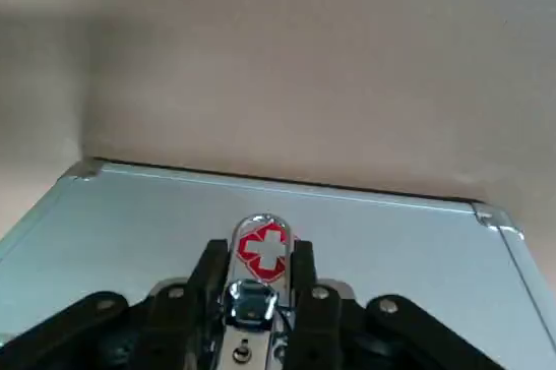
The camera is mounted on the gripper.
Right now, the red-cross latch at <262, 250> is 0.9 cm from the gripper tips.
